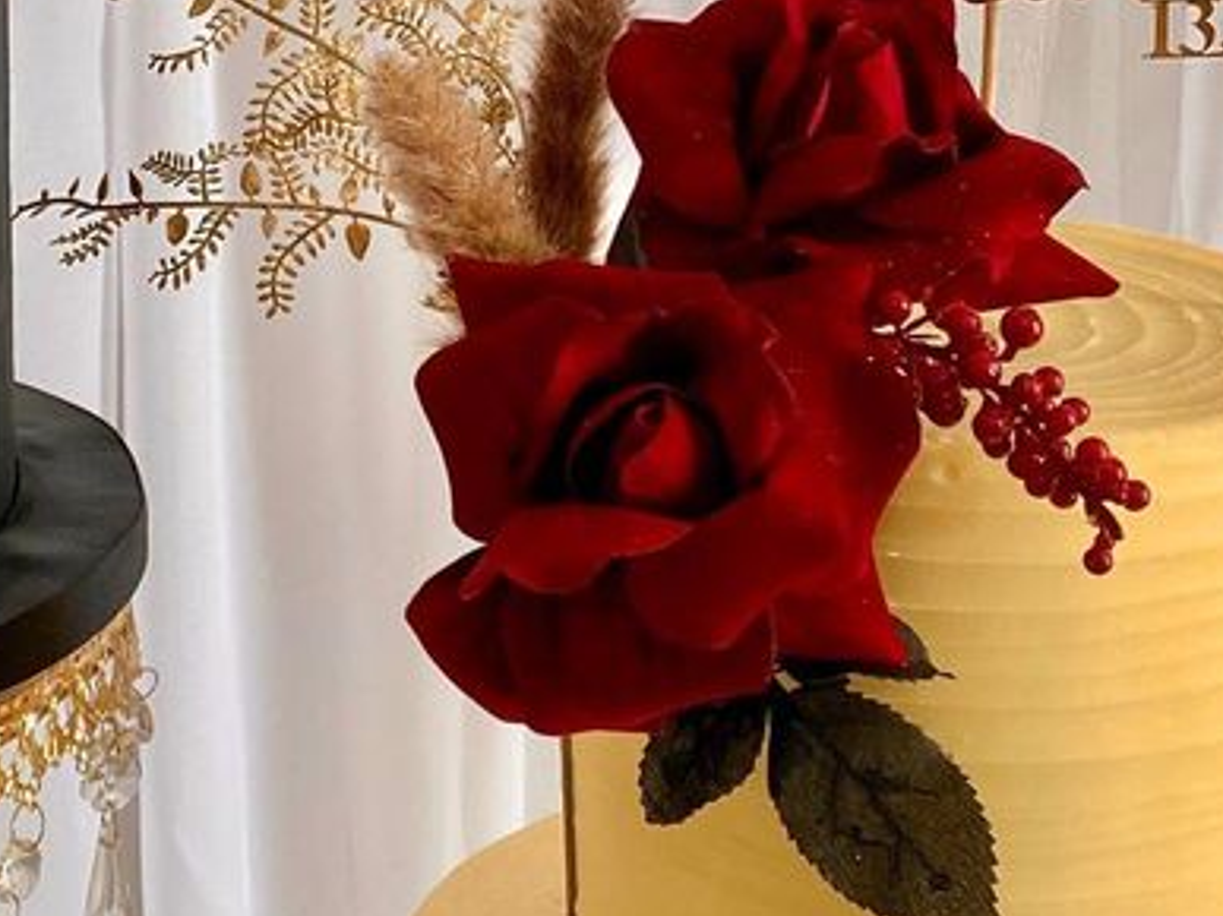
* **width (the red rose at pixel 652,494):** 91 millimetres.
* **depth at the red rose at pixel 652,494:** 715 millimetres.
